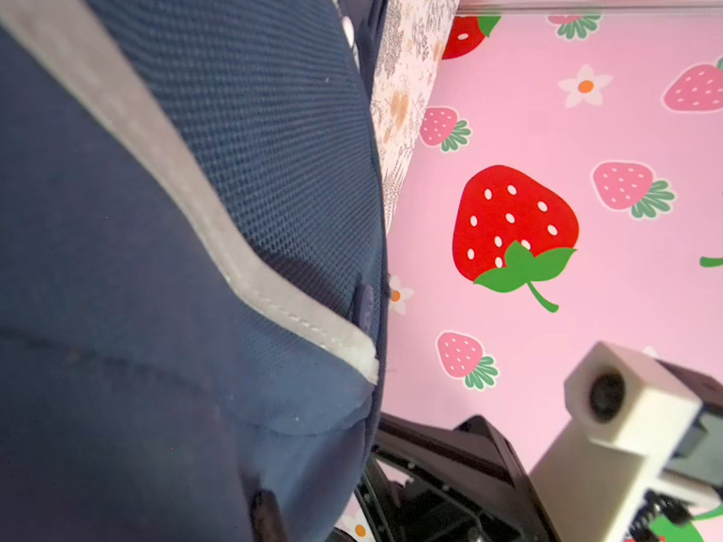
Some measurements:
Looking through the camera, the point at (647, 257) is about 710 mm away.
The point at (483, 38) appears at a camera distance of 796 mm.
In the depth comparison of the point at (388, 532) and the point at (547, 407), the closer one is the point at (388, 532).
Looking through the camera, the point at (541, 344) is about 728 mm away.
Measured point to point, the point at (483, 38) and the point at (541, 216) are 298 mm apart.
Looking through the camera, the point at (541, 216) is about 746 mm away.
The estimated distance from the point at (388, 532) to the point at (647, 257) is 652 mm.
